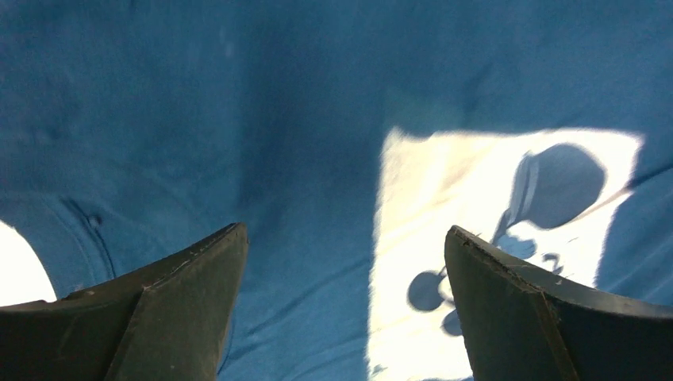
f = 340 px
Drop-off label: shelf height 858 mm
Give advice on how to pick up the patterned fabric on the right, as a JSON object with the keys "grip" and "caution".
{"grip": "pinch a fold or a corner between the fingers", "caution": "avoid catching the blue fabric beneath it"}

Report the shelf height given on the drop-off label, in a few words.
858 mm

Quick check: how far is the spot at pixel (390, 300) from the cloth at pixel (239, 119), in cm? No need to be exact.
14 centimeters.

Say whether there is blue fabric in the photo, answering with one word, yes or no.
Yes

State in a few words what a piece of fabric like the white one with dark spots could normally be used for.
Wiping or covering things

